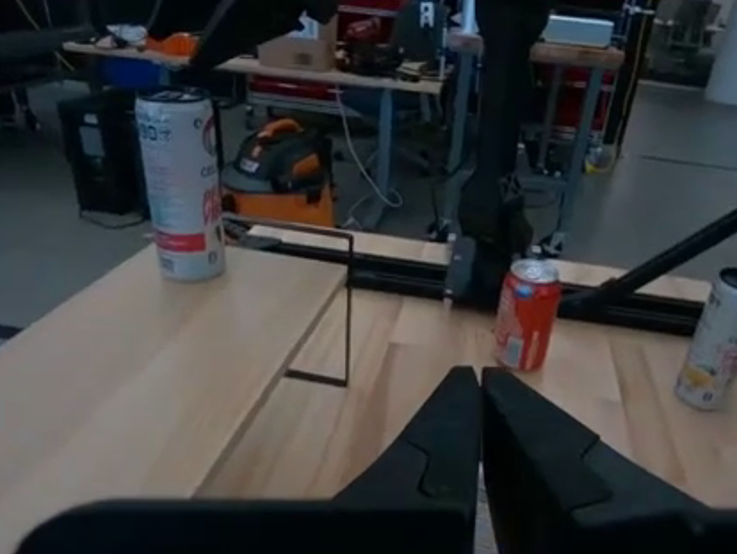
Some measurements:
check: width of the slim can at <173, 109> < 2.4 centimeters? (yes/no) No.
How long do you think the slim can at <173, 109> is? 15.7 centimeters.
